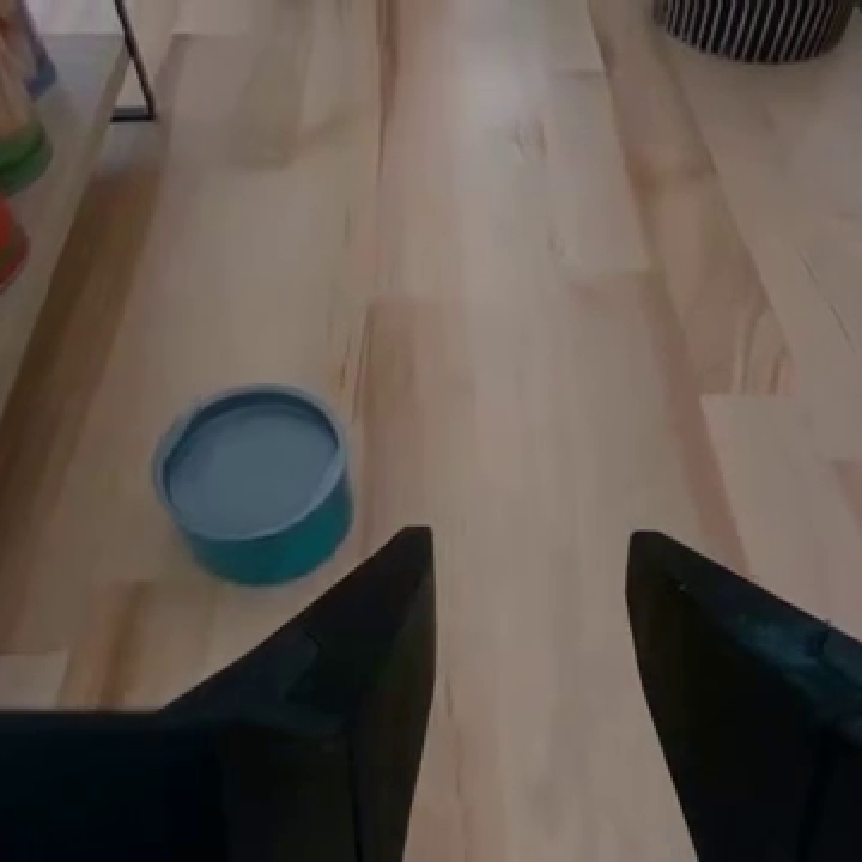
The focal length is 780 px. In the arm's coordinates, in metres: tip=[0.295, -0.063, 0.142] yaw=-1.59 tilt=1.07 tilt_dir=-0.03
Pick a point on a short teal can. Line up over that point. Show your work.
Short teal can: at (255, 482)
Where the gripper would land: (499, 843)
Gap right in the picture ≈ -0.082 m
Gap up in the picture ≈ 0.100 m
Picture right, in the arm's axes = (cos(yaw), sin(yaw)) = (cos(-1.59), sin(-1.59)) = (-0.019, -1.000)
Picture up, in the arm's axes = (-sin(yaw), cos(yaw)) = (1.000, -0.019)
Move = gap right · picture right + gap up · picture up = -0.082 · (-0.019, -1.000) + 0.100 · (1.000, -0.019) = (0.102, 0.080) m
Target = tip + move = (0.295, -0.063) + (0.102, 0.080) = (0.397, 0.017) m
Distance to move = √(0.102² + 0.080²) = 0.130 m
Lined up before moving (within 0.02 m)? 0.130 ≥ 0.02, so no
